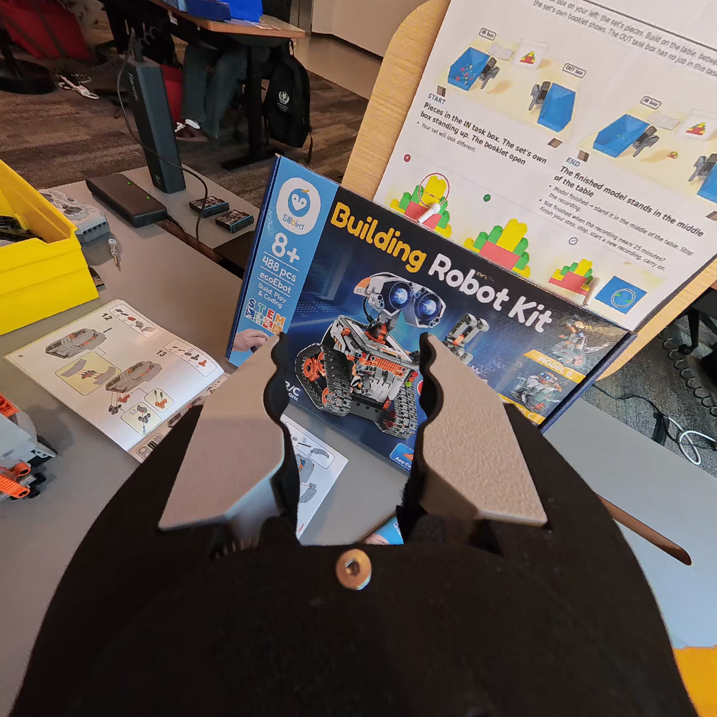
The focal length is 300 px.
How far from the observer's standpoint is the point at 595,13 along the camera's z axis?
0.22m

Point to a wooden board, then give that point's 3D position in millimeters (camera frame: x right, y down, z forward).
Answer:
[393,96], at (32, -244, 283)

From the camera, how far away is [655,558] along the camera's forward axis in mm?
361

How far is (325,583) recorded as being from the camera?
49 millimetres

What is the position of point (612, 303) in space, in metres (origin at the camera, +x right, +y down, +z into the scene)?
(0.235, -0.051, 0.281)

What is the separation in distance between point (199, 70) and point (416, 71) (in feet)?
8.46

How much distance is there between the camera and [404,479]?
1.141ft

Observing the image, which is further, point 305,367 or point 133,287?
point 133,287

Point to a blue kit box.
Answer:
(388, 271)

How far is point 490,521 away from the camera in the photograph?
61 millimetres

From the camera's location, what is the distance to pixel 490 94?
0.25 metres

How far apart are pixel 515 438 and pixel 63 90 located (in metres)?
3.57

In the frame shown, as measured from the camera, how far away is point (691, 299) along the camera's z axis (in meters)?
0.26

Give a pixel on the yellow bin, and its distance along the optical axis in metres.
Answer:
(41, 271), 0.324 metres

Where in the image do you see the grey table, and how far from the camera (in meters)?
(174,279), 0.445 meters

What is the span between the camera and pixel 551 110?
244 millimetres

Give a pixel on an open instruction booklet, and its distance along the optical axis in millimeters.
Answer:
(115,361), 347 millimeters

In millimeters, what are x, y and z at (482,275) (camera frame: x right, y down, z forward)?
(98, -66, 239)

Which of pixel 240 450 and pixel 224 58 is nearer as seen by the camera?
pixel 240 450

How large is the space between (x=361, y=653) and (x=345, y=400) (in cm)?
28.1

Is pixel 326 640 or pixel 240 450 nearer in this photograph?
pixel 326 640

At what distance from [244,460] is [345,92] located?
5221 mm
